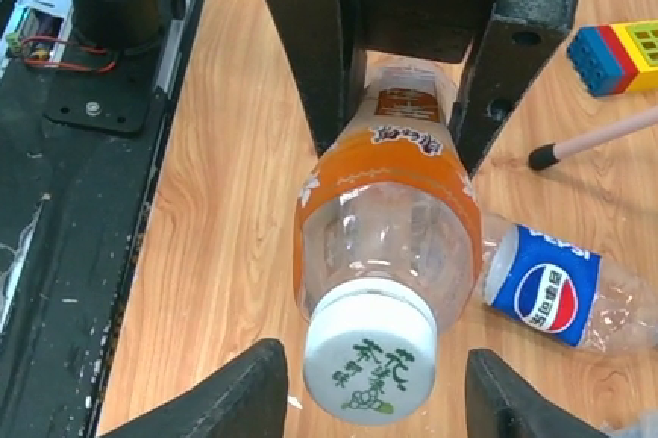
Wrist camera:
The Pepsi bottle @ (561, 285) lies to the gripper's right.
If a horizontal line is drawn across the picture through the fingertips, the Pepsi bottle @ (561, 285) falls above it.
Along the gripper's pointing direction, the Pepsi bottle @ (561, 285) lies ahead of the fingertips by 0.229 metres.
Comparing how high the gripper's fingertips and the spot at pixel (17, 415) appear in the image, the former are higher.
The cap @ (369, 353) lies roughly 0.010 metres from the fingertips.
